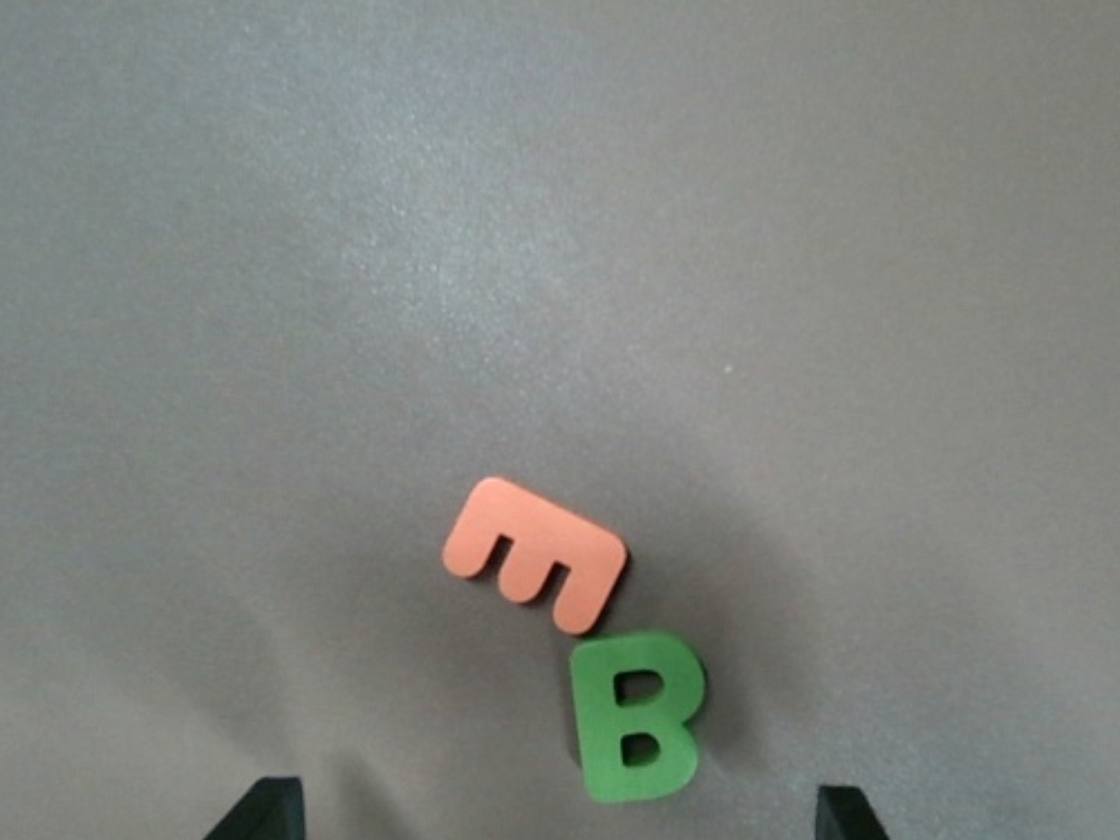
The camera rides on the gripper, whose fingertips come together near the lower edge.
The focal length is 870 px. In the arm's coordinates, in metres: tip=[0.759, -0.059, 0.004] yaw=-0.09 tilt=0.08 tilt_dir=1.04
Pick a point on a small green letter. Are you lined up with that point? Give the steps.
Small green letter: at (617, 722)
Spot straight below the gripper: (563, 810)
Offset right in the picture ≈ 0.010 m
Offset up in the picture ≈ 0.019 m
Picture right, in the arm's axes = (cos(yaw), sin(yaw)) = (cos(-0.09), sin(-0.09)) = (0.996, -0.090)
Picture up, in the arm's axes = (-sin(yaw), cos(yaw)) = (0.090, 0.996)
Move = offset right · picture right + offset up · picture up = 0.010 · (0.996, -0.090) + 0.019 · (0.090, 0.996) = (0.012, 0.018) m
Goal = tip + move = (0.759, -0.059) + (0.012, 0.018) = (0.771, -0.041) m
Length of the move = √(0.012² + 0.018²) = 0.022 m
Lined up (within 0.02 m)? 0.022 ≥ 0.02, so no
